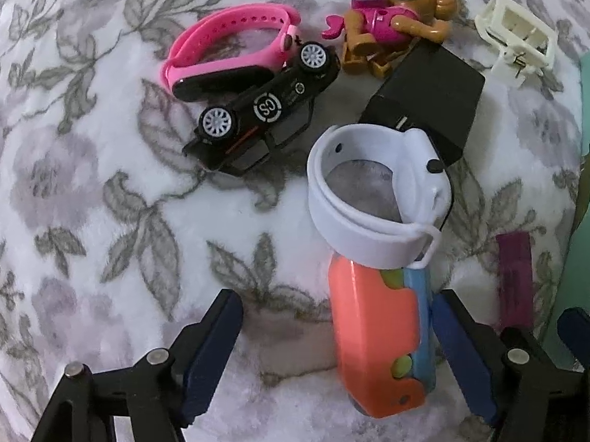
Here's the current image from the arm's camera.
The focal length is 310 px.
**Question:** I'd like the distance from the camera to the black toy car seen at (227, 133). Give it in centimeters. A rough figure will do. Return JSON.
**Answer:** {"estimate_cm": 10}

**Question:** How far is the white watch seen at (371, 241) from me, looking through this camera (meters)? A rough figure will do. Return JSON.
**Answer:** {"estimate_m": 0.09}

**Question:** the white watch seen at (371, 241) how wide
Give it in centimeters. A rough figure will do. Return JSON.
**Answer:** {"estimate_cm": 5}

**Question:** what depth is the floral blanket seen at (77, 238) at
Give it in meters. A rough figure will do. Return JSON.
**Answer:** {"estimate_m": 0.11}

